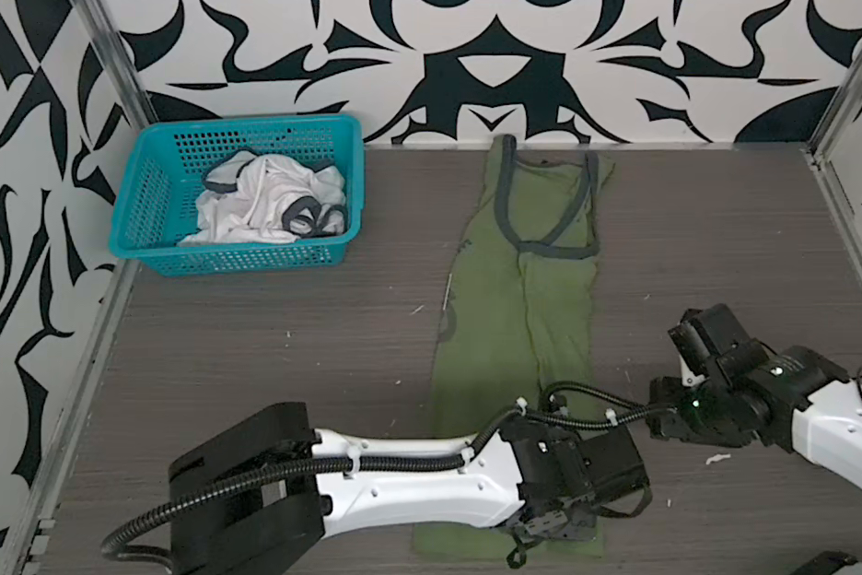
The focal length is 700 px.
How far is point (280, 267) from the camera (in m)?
1.053
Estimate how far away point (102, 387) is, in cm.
95.6
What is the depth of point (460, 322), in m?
1.007
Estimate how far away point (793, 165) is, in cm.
123.2
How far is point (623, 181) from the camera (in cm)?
123.2
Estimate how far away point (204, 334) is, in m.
1.010
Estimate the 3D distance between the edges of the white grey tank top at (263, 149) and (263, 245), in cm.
13.9
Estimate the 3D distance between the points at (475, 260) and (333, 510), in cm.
64.7
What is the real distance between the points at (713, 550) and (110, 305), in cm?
92.6
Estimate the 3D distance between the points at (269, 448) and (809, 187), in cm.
107.4
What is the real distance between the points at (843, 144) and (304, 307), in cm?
96.8
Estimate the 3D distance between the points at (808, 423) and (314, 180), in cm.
74.2
